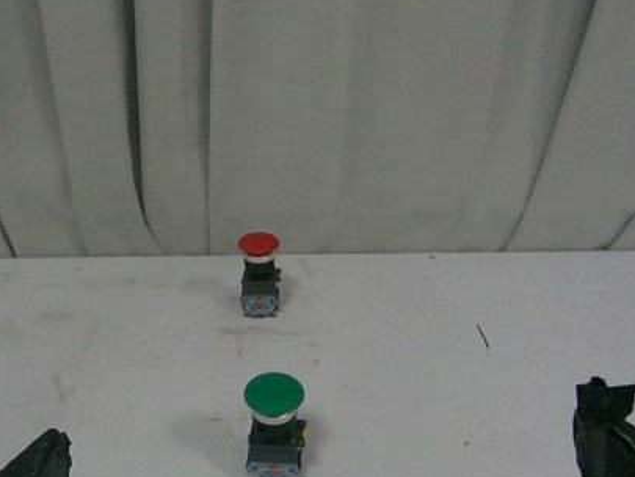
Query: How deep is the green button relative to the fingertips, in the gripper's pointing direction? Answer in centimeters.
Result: 23.4 cm
